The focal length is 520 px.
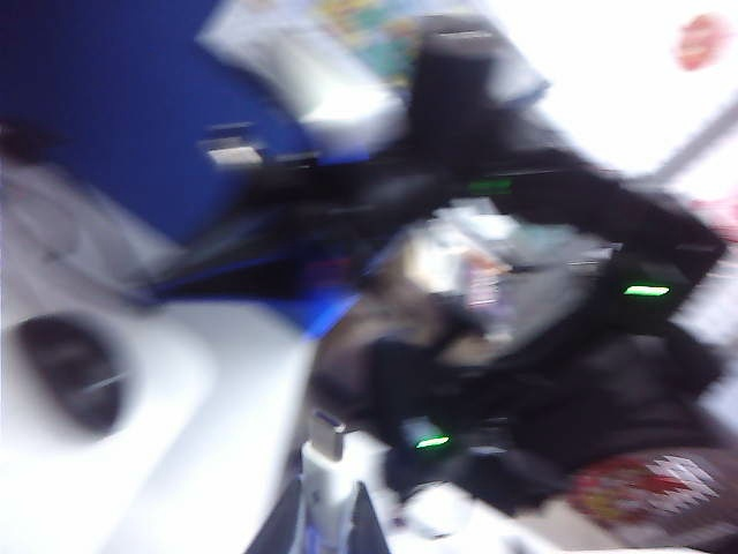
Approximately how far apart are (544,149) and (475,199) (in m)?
0.058

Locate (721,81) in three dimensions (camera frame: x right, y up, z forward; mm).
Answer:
(1087, 626, 1665)

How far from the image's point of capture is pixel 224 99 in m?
0.587

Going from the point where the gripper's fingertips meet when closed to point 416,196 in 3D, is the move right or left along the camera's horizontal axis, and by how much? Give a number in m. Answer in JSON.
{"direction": "right", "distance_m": 0.031}

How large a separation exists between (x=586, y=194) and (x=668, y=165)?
1.714 m

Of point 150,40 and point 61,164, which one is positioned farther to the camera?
point 61,164

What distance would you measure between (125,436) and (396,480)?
0.328m

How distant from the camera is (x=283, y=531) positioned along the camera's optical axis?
0.080 meters

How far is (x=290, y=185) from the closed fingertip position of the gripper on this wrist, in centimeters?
20.4

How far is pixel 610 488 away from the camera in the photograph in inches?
102.44

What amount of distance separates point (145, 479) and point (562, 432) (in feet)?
4.058

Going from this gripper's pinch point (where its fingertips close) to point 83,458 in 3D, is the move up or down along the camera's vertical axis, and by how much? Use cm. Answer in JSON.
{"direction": "down", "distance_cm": 8.9}

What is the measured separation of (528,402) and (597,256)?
20.3 centimetres

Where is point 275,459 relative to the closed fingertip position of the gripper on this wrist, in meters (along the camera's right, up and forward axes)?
(-0.099, -0.152, 0.454)

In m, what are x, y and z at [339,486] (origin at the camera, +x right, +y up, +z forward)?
(-0.008, -0.040, 0.101)

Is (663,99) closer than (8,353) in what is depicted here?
No

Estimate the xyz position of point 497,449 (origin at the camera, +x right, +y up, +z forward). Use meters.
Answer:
(0.282, -0.407, 1.250)

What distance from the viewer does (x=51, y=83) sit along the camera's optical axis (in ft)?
1.956

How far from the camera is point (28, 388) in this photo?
1.233 feet

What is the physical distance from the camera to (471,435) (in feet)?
1.904

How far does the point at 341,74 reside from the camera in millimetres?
564

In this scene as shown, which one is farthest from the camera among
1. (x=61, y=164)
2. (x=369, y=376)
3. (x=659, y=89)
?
(x=659, y=89)

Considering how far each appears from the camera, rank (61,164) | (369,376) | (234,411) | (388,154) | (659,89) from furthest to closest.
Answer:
(659,89) > (369,376) > (61,164) > (234,411) > (388,154)

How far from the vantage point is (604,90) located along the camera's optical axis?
5.608 feet

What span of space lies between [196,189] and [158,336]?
0.749ft

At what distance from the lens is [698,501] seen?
257.5cm

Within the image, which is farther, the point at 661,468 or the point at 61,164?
the point at 661,468
